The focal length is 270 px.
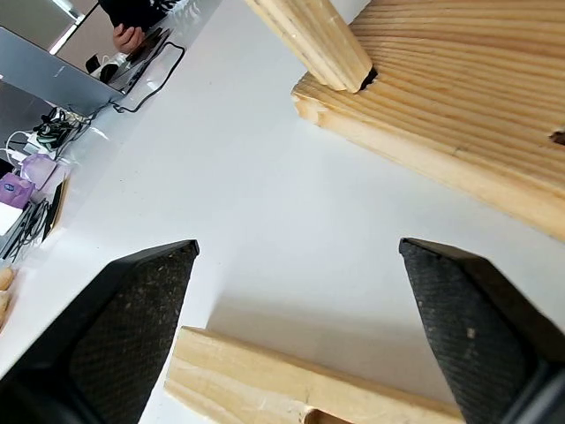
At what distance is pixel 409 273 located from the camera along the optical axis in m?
0.092

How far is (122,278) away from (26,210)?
33.43 inches

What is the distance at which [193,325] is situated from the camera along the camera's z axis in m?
0.192

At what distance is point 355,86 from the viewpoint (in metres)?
0.176

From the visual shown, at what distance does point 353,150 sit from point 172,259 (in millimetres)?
146

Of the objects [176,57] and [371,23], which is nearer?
[371,23]

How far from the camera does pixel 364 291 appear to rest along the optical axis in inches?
5.49

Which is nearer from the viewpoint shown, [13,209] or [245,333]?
[245,333]

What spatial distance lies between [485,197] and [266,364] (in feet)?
0.426

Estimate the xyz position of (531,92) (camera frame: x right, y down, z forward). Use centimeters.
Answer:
(10.8, -6.1, 11.9)

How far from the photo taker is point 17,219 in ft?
2.077

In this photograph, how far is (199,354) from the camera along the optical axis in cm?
15.2

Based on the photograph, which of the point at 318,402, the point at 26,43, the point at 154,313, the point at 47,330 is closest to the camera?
the point at 47,330

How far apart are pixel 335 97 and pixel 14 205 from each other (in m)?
0.815

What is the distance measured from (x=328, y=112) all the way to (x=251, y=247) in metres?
0.113

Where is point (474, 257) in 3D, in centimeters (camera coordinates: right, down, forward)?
(4.7, 0.7, 6.8)

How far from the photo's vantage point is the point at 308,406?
4.42 inches

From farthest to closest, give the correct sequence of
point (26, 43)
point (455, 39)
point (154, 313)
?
point (26, 43), point (455, 39), point (154, 313)

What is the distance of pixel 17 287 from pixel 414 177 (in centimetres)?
65.2

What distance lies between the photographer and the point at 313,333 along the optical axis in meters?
0.144

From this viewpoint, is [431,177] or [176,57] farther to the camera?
[176,57]

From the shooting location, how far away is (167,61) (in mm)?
604

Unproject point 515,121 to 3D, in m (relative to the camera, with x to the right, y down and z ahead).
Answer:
(0.098, -0.047, 0.116)
